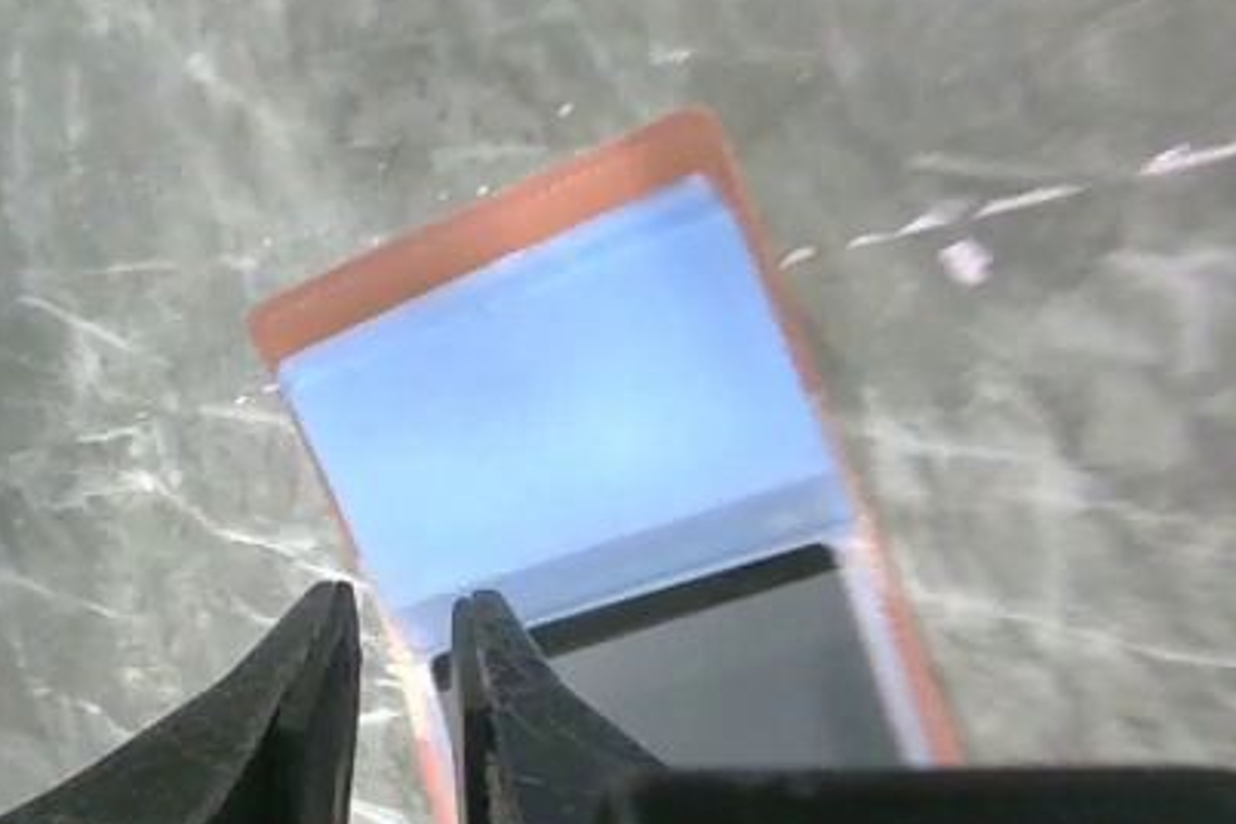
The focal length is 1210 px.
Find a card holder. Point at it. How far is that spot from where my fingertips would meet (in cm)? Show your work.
Where the fingertips would meet: at (425, 598), depth: about 14.9 cm
Card holder: at (554, 392), depth: about 23.3 cm
Ahead = object depth - fingertip depth = 23.3 - 14.9 = 8.4 cm
Right of the fingertips: about 2.3 cm
Down from the fingertips: about -3.0 cm
Straight-line distance = sqrt(ahead^2 + right^2 + down^2) = sqrt(8.4^2 + 2.3^2 + (-3.0)^2) = 9.2 cm
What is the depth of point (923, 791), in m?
0.034
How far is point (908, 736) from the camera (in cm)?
22.5
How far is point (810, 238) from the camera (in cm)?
24.2
